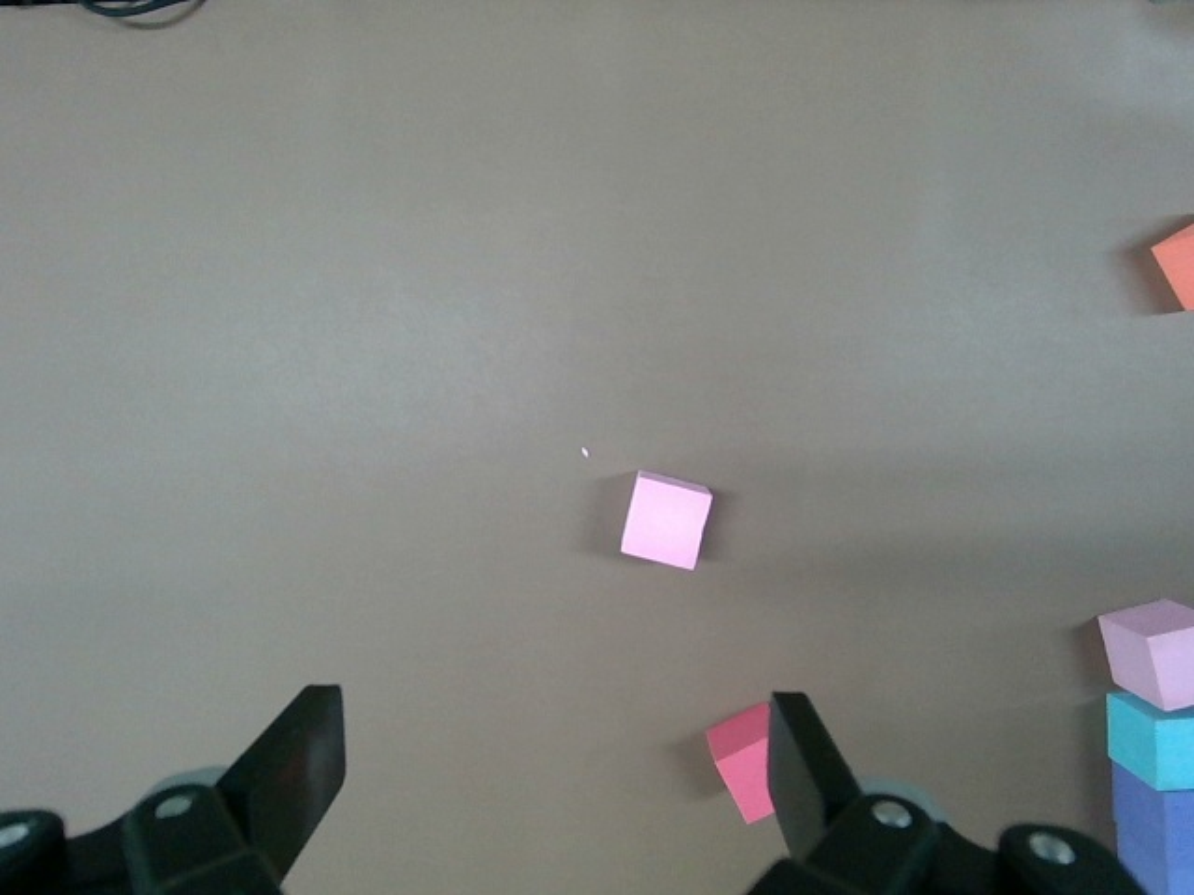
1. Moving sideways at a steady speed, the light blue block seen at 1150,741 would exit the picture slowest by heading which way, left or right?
left
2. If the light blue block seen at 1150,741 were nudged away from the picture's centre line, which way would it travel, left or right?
right
